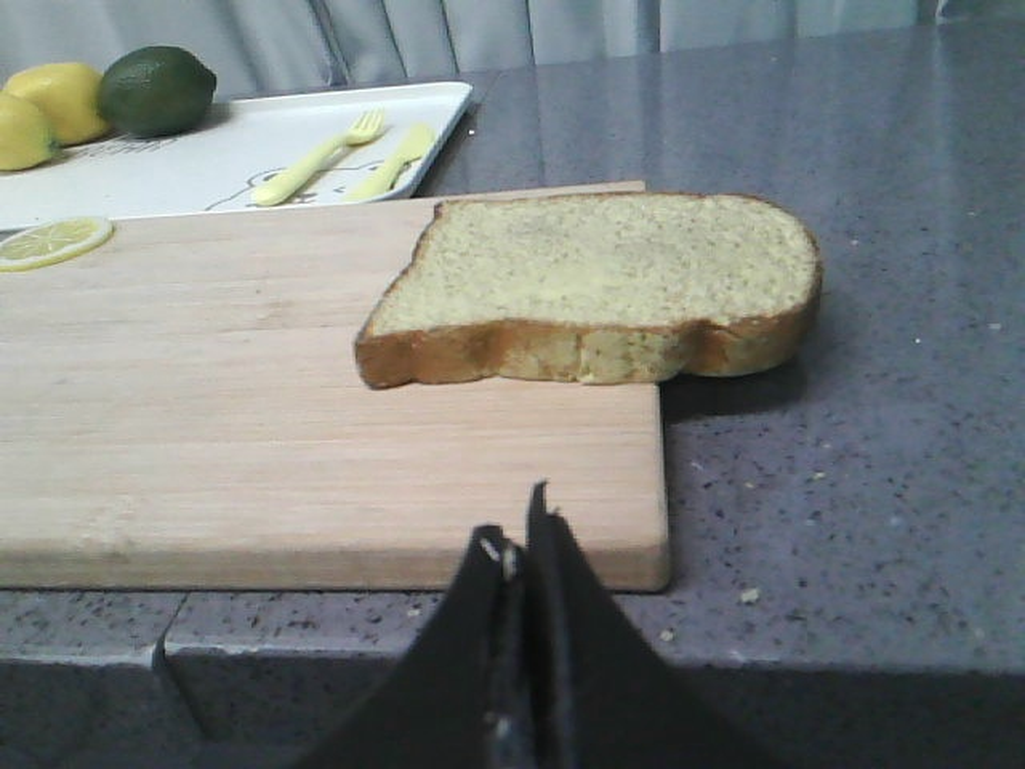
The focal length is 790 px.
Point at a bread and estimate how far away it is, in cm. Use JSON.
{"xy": [596, 287], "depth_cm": 25.6}
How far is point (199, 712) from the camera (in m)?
0.198
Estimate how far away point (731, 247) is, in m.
0.268
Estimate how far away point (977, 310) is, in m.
0.277
